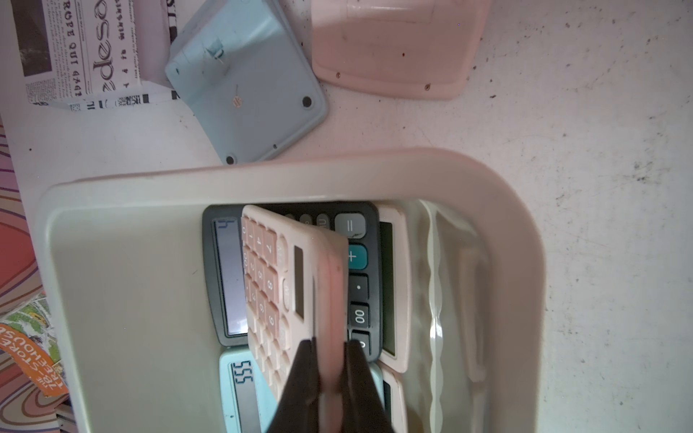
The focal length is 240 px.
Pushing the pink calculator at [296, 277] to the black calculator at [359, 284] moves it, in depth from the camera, farther
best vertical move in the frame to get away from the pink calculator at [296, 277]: down
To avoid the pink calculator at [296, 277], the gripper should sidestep right.
